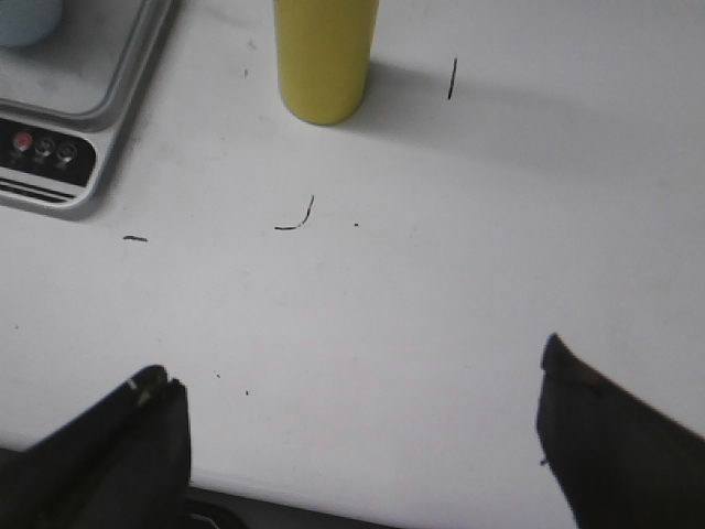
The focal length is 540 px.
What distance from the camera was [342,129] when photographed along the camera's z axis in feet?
1.316

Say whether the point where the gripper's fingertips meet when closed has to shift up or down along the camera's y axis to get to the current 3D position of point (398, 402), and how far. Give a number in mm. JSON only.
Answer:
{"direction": "down", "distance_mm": 62}

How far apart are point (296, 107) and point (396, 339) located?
0.176 m

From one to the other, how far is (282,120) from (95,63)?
12.7cm

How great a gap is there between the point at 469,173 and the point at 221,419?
239 millimetres

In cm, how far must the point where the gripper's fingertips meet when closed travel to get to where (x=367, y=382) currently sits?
23.1

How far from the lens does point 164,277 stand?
353mm

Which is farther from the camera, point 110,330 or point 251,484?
point 110,330

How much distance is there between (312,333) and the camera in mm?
349

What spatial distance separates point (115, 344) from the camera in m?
0.336

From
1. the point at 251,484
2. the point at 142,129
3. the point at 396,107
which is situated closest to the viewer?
the point at 251,484

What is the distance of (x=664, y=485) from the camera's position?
0.072 metres

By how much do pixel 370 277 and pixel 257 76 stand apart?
176 mm

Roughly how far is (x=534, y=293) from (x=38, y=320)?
0.320 meters

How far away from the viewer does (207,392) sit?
1.089 feet

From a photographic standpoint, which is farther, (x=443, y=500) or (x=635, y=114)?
(x=635, y=114)

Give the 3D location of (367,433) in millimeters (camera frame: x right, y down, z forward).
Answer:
(11, 111, 331)

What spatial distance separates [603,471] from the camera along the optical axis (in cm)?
9.0

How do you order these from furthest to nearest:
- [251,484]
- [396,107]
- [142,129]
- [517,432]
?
[396,107] > [142,129] > [517,432] > [251,484]

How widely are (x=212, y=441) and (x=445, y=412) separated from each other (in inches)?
5.62

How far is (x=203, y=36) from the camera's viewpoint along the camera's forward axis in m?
0.416

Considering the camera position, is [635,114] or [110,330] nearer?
[110,330]

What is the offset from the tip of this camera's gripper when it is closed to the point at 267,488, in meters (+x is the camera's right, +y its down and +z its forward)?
(-0.051, 0.106, 0.201)

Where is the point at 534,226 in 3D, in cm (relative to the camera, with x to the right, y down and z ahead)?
(13.2, -1.8, 38.8)

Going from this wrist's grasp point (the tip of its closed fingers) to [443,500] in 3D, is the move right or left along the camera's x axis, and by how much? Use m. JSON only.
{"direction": "right", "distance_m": 0.053}

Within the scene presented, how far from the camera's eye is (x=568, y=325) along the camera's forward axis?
36.5 centimetres

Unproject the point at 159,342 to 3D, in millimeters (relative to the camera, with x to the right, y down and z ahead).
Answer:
(-118, 56, 339)
